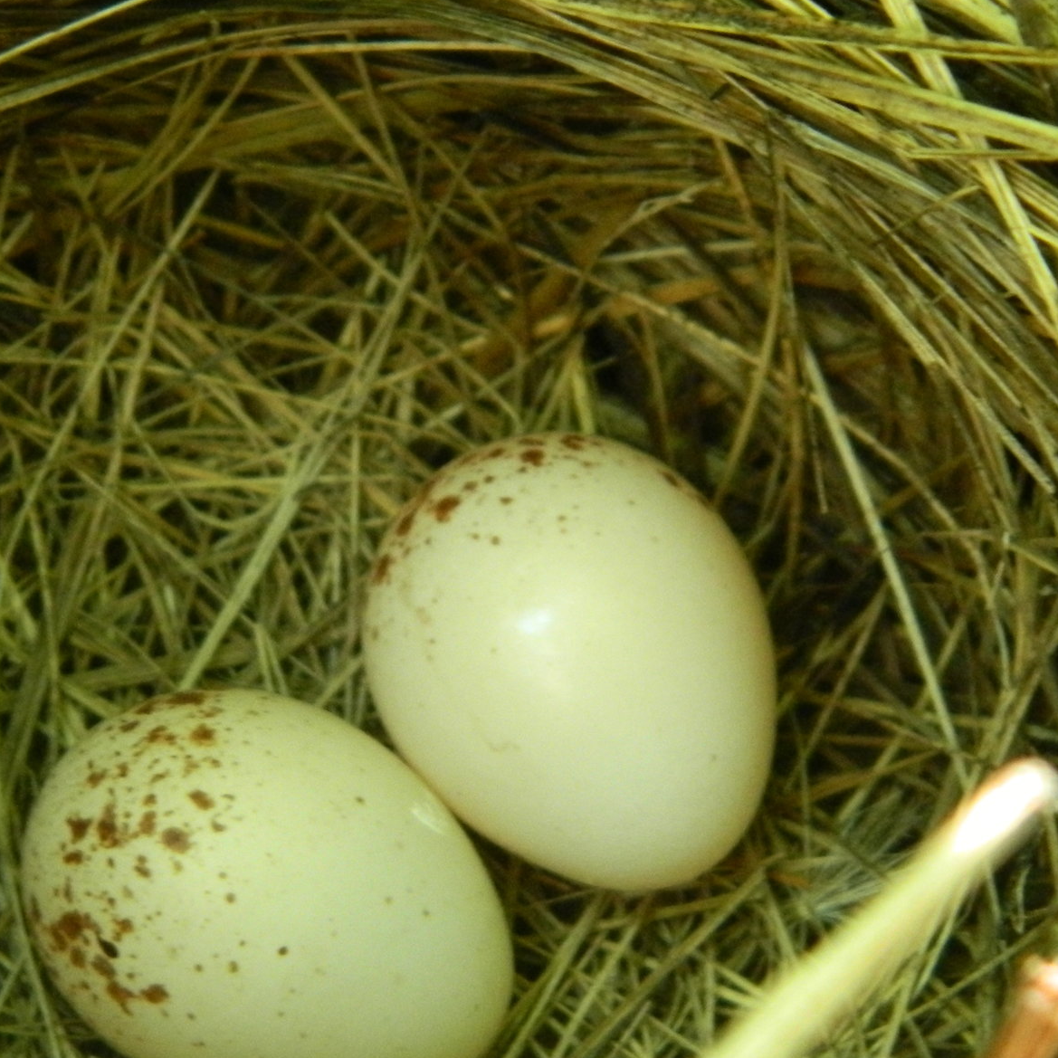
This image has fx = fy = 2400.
Compute the depth of the pale speckled egg @ <262, 904> in camera coordinates. In centimetres, please. -> 8.0 centimeters.
